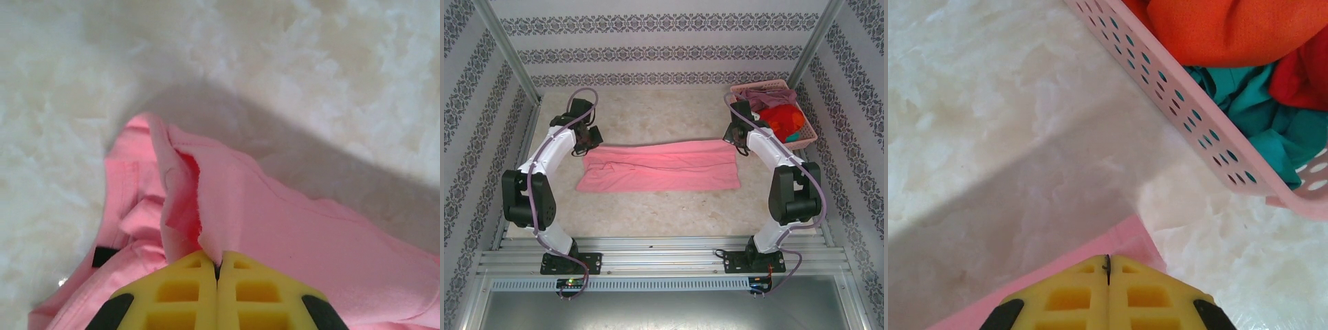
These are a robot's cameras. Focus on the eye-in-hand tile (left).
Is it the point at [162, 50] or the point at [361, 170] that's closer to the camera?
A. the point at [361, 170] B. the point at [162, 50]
B

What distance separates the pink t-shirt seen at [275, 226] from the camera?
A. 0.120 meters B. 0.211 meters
B

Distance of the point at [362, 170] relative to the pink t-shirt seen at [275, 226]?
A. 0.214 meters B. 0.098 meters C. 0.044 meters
B

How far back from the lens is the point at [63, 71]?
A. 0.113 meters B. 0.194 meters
B

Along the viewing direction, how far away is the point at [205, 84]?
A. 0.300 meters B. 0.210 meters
B

